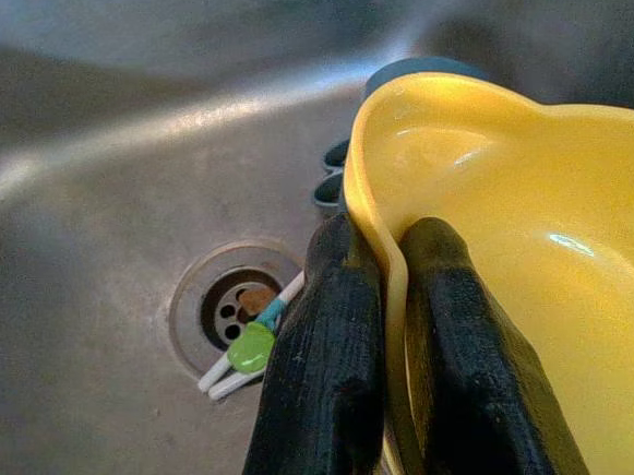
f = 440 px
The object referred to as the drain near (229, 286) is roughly 0.079 m long.
